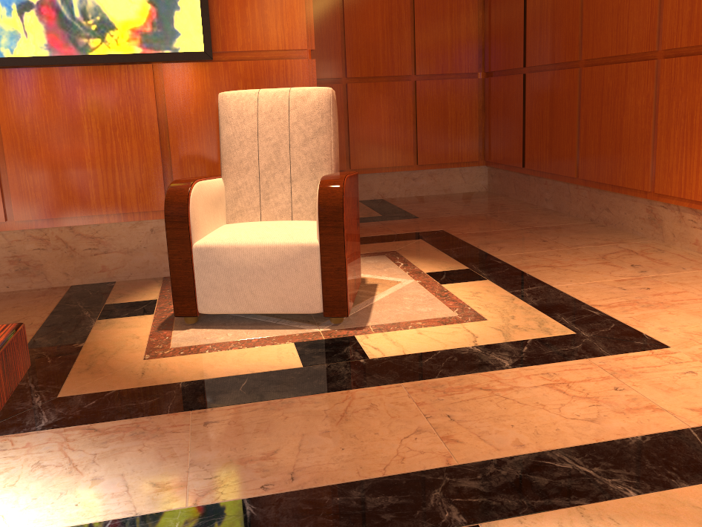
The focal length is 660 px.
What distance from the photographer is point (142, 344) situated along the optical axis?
2577 millimetres

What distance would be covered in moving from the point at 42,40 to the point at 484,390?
2.61 meters

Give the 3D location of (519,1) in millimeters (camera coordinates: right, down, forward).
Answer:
(1334, -2082, 5148)

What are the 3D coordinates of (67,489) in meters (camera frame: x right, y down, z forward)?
(-0.69, 0.55, 1.62)

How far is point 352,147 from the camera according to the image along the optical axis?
5807mm

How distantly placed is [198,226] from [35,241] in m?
1.23

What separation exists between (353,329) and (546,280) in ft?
3.64

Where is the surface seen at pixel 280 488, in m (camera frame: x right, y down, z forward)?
(-0.17, 0.53, 1.59)

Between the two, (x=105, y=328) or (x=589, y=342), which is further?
(x=105, y=328)

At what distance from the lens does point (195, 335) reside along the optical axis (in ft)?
8.67

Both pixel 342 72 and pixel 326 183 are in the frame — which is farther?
pixel 342 72

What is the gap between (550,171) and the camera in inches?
195

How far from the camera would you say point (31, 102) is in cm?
320

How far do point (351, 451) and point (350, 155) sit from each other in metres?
4.34

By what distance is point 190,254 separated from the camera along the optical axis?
2.67m

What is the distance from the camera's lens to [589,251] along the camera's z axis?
372 centimetres

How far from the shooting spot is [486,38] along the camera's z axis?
580cm

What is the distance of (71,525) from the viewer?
4.85 ft

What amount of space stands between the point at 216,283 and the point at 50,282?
130 centimetres

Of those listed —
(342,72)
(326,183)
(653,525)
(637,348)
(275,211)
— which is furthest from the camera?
(342,72)

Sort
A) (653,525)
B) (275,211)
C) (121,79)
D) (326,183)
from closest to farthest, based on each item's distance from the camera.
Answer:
(653,525), (326,183), (275,211), (121,79)

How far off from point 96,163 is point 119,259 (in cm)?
52

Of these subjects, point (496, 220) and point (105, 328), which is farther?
point (496, 220)
